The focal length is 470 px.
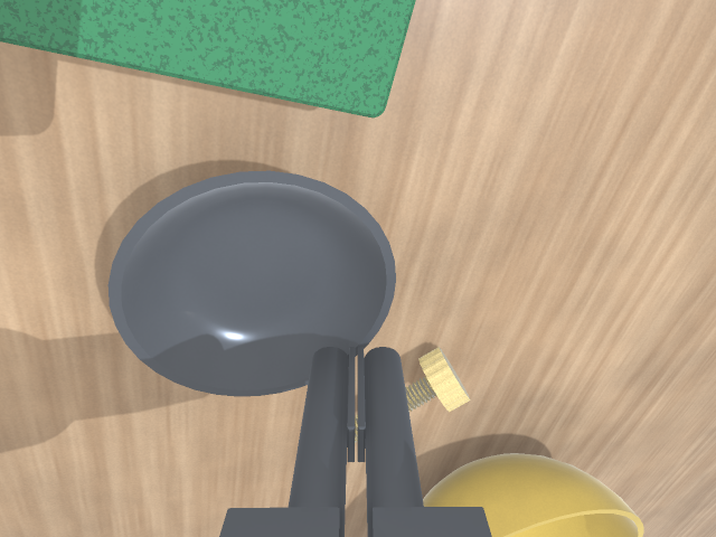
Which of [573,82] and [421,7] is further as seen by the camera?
[573,82]

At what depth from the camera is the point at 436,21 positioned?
4.81 inches

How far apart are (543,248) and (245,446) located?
147 mm

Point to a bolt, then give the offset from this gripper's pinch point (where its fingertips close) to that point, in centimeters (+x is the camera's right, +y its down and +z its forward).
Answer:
(436, 382), offset (3.1, 1.2, 2.3)

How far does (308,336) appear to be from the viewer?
0.530ft

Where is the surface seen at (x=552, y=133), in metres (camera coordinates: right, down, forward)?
(0.063, -0.043, 0.149)

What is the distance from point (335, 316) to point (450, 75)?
3.27 inches

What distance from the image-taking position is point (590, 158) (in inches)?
6.24

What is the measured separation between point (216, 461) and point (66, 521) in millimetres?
68

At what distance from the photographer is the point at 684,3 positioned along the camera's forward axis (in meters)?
0.135

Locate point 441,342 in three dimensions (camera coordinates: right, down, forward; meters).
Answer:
(0.035, 0.031, 0.193)

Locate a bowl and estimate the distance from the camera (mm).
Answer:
[250,282], 149 mm

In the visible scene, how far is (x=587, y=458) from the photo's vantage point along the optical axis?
28.5cm

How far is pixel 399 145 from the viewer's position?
139mm

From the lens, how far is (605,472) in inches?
11.91

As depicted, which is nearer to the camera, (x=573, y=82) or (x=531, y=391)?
(x=573, y=82)

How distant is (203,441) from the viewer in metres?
0.192

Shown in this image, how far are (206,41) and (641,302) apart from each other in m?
0.208
